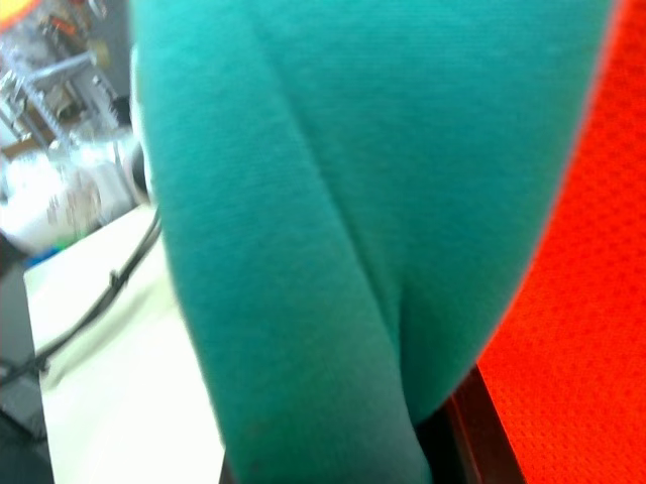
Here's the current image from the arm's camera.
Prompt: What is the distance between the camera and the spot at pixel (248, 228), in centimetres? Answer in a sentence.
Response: The range from the camera to the spot at pixel (248, 228) is 5.0 cm.

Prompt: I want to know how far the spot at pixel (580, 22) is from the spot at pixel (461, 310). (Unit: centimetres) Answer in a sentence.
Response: The segment joining the spot at pixel (580, 22) and the spot at pixel (461, 310) has a length of 4.4 cm.

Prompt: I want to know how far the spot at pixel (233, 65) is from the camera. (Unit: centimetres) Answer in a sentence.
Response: Seen from the camera, the spot at pixel (233, 65) lies at a depth of 4.9 cm.

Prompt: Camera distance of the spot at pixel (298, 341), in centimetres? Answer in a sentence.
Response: The spot at pixel (298, 341) is at a depth of 5.1 cm.

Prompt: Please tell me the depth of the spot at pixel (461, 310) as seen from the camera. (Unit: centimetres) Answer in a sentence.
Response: From the lens, the spot at pixel (461, 310) is about 5.9 cm away.

